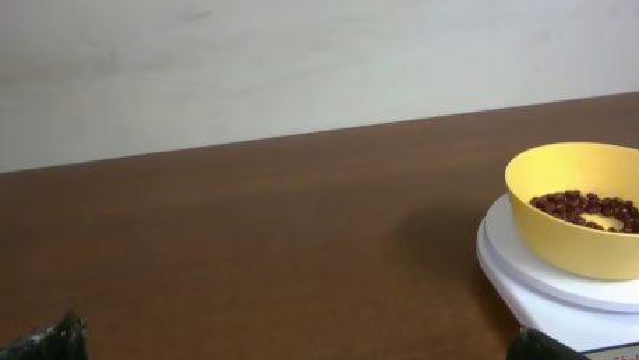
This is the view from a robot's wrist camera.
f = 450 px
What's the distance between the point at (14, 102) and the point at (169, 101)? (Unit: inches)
7.5 inches
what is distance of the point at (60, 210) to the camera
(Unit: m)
0.496 metres
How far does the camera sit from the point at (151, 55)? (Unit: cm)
55.4 centimetres
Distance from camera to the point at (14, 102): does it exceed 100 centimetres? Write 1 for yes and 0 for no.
0
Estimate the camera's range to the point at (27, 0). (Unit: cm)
50.8 centimetres
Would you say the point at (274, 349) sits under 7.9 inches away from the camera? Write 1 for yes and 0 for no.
0
